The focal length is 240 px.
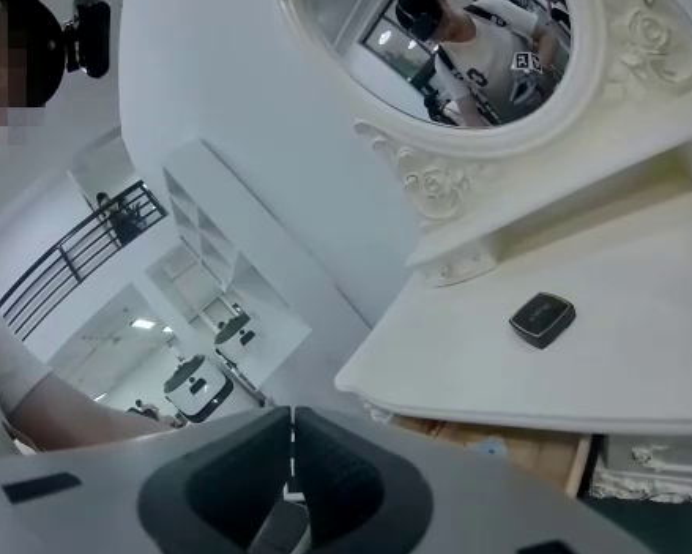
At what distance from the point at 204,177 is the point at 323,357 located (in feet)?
3.412

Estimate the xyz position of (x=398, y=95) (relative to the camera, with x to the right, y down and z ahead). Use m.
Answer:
(0.130, -0.396, 0.464)

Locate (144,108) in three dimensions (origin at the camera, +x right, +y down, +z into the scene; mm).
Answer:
(-1360, -1251, 1109)

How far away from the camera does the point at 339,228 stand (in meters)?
0.888

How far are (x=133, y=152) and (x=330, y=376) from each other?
303.4cm

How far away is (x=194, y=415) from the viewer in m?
1.553

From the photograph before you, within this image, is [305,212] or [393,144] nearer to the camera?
[393,144]

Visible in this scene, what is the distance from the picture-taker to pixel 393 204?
0.677 m

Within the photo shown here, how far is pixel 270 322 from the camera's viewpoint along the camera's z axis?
5.059 ft

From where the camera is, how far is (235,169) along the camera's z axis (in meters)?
1.028

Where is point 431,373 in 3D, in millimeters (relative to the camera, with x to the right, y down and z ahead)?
(134, 145, 352)

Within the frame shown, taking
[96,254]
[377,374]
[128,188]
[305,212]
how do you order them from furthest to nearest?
[128,188]
[96,254]
[305,212]
[377,374]

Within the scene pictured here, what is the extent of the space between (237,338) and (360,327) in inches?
54.57

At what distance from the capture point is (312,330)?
41.98 inches

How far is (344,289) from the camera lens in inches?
45.60

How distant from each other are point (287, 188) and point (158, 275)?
278.0 centimetres

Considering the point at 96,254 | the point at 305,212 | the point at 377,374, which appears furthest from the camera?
the point at 96,254

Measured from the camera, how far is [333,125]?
59.8 cm

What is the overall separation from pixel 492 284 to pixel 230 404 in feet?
7.331

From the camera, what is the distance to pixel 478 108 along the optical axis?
402mm

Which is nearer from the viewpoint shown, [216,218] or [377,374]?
[377,374]

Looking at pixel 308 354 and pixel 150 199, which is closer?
pixel 308 354

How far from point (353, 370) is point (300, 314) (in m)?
0.582
